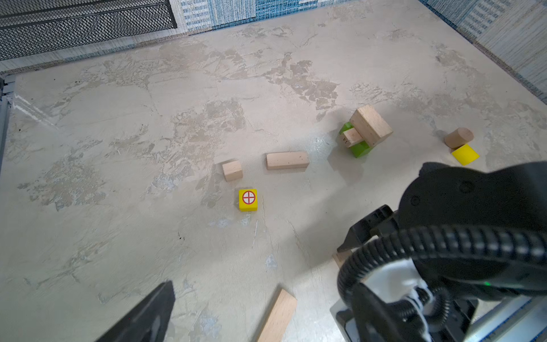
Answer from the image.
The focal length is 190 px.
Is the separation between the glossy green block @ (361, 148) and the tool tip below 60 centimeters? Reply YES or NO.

YES

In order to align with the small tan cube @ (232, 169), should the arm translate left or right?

left

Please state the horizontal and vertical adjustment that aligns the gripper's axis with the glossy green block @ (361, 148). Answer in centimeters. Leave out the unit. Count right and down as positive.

18.4, 4.4

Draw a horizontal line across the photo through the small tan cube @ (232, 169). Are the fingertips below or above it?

below

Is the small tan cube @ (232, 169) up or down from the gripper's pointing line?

down

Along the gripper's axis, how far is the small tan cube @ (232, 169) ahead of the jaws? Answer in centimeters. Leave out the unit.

21.7

